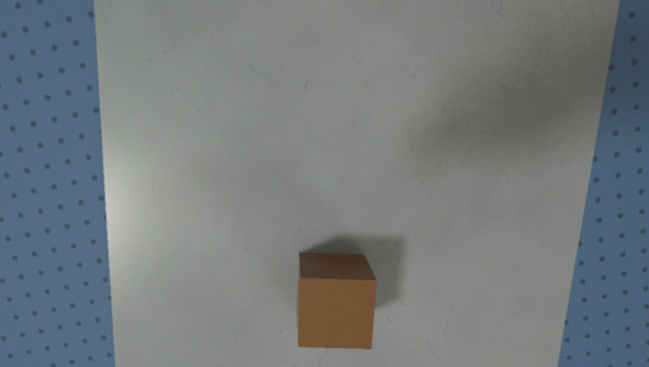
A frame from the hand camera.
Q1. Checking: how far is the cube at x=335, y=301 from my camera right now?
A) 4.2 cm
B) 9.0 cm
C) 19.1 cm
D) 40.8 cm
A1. C

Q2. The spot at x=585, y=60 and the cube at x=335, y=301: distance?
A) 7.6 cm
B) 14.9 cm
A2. B

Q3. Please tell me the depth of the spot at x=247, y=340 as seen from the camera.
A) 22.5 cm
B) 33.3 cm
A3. A

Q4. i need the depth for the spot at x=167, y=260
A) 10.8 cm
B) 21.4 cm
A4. B

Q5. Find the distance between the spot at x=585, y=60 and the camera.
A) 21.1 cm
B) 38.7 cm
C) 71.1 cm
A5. A

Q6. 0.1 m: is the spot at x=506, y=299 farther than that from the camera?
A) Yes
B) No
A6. A

